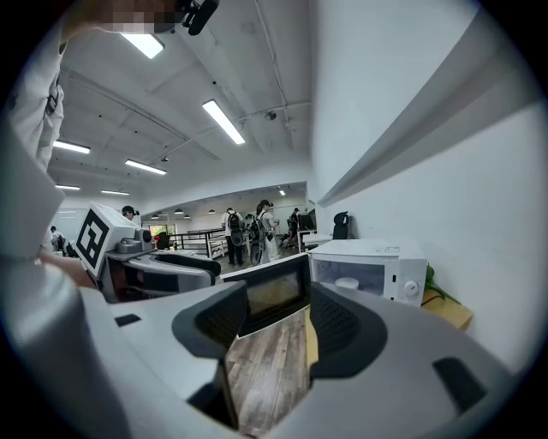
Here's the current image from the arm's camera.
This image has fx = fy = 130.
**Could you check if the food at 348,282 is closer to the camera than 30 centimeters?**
No.

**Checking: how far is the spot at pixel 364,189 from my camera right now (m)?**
1.047 meters.

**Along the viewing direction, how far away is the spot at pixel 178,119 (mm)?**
1735 millimeters.

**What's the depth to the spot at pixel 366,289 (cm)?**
46.2 centimeters.

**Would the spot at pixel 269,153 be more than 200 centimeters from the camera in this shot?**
Yes.

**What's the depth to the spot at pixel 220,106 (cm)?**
149.4 centimeters.

